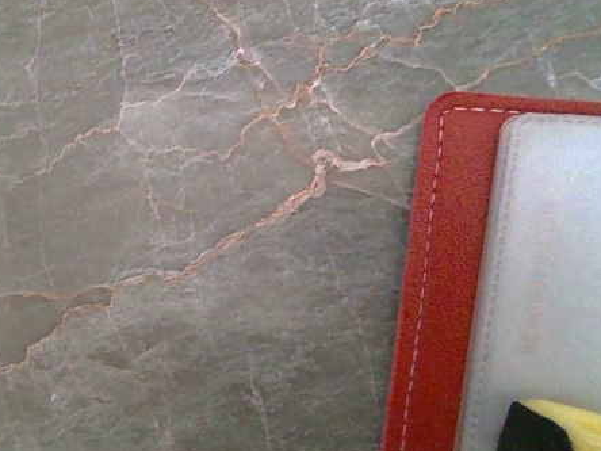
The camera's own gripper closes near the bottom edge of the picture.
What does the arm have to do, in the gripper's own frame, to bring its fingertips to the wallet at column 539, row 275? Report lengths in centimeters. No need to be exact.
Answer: 5 to the right / 2 up / 2 forward
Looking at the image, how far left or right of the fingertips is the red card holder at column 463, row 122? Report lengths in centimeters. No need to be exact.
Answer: 4 to the right
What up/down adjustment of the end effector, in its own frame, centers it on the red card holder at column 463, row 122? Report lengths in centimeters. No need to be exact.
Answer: 5 up
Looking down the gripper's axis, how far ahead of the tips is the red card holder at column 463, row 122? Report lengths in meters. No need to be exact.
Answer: 0.03
